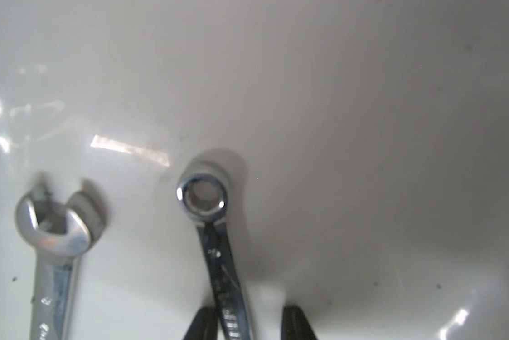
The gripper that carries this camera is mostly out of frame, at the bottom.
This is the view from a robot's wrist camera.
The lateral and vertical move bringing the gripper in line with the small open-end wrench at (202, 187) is 0.010 meters to the left and 0.049 meters up.
